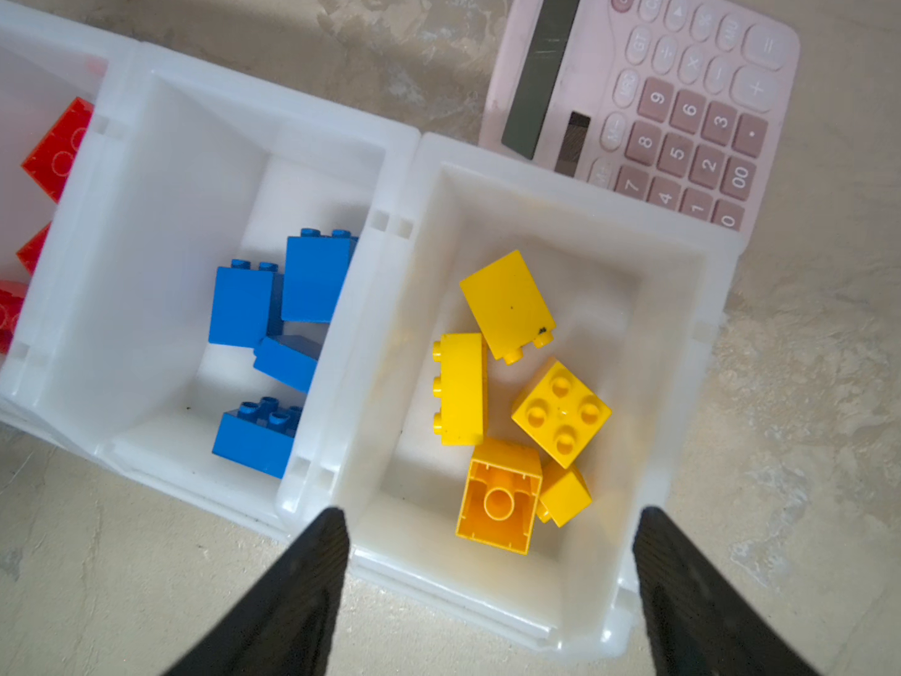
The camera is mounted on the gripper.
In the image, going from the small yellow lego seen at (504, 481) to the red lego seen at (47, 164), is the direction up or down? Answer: up
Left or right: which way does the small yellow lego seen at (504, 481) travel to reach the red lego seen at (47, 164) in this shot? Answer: left
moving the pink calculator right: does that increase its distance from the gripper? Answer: Yes
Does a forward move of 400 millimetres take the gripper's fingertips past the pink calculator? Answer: Yes
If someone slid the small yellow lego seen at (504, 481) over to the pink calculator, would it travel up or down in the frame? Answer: up
